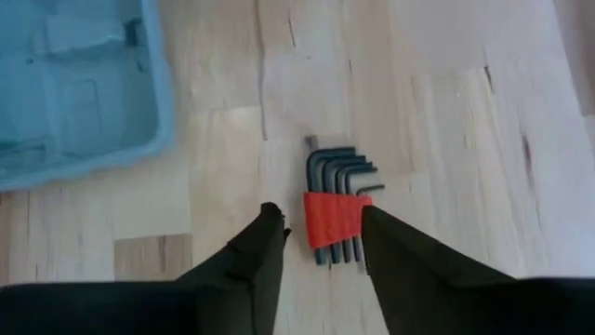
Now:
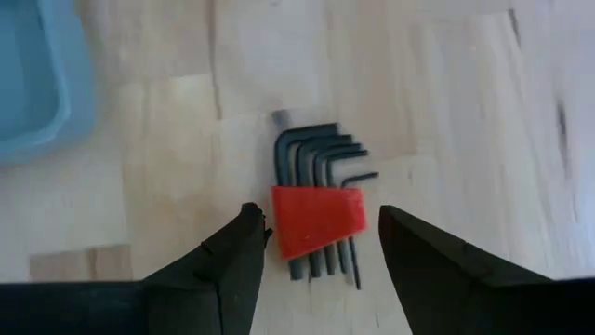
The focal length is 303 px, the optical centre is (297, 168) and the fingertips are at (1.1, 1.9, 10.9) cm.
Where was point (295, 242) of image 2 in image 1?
[321, 235]
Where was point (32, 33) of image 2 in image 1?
[133, 74]
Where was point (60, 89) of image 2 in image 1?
[159, 115]
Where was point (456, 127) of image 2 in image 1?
[445, 153]
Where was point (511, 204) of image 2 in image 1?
[489, 213]
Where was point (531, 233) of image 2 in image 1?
[505, 236]
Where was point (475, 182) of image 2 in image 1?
[461, 196]
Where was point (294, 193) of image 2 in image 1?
[320, 197]
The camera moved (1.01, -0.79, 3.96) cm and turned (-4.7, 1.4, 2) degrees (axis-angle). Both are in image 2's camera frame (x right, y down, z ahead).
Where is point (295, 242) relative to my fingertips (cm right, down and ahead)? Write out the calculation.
Match in image 1: (321, 235)
Lens distortion: small
With the camera's turn undone = (321, 235) rotated by (4.7, -1.4, -2) degrees = (315, 209)
Disparity in y = 209 - 242 = -33 px
Pixels from centre = 209 - 168 = 41 px
Depth = (focal length * move down - pixels from centre * move ahead) / disparity = (303 * (-0.79) - 41 * 3.96) / (-33) = (-239.37 - 162.36) / (-33) = -401.73 / (-33) = 12.2 cm
Right of the camera = (x - centre x) * depth / focal length = (295 - 297) * 12.2 / 303 = -0.1 cm
Down from the camera = (y - centre y) * depth / focal length = (242 - 168) * 12.2 / 303 = 3.0 cm
From the fingertips = (right, down, depth) - fingertips = (-0.1, 3.0, 12.2) - (1.1, 1.9, 10.9) = (-1.2, 1.1, 1.3) cm
Between the fingers? maybe
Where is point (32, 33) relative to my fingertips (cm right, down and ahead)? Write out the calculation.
Match in image 1: (133, 74)
Lens distortion: small
With the camera's turn undone = (133, 74) rotated by (4.7, -1.4, -2) degrees = (115, 51)
Disparity in x = 115 - 32 = 83 px
Pixels from centre = 115 - 297 = -182 px
Depth = (focal length * move right - pixels from centre * move ahead) / disparity = (303 * 1.01 - (-182) * 3.96) / 83 = (306.03 - (-720.72)) / 83 = 1026.75 / 83 = 12.4 cm
Right of the camera ~ -11.0 cm
Down from the camera ~ -5.6 cm
From the fingertips = (right, down, depth) - fingertips = (-11.0, -5.6, 12.4) - (1.1, 1.9, 10.9) = (-12.1, -7.5, 1.5) cm
Between the fingers? no
